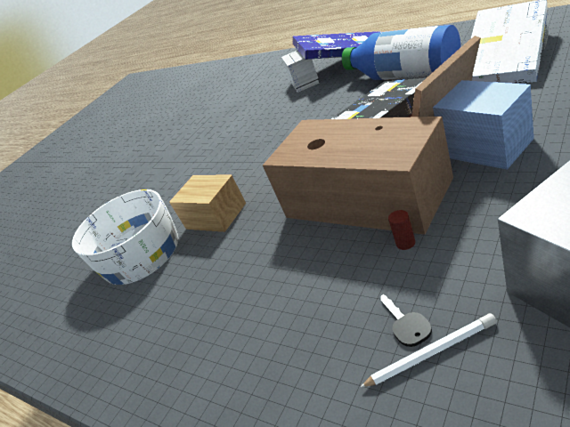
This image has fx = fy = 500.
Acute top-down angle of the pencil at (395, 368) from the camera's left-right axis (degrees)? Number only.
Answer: 18
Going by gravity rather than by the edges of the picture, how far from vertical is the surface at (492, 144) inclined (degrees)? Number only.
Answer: 0
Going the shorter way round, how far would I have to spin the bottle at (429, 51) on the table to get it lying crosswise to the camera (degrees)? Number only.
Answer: 36
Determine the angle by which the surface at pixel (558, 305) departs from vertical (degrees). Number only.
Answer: 0
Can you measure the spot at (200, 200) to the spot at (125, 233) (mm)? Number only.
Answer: 128
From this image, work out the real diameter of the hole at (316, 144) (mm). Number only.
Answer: 18
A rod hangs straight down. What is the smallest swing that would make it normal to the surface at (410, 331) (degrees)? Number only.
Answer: 1
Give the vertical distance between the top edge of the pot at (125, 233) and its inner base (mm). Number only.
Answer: 43
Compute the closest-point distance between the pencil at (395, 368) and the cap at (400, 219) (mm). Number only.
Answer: 94
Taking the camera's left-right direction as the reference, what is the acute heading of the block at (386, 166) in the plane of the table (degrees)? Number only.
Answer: 32
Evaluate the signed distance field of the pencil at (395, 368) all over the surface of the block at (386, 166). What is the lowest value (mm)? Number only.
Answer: 101
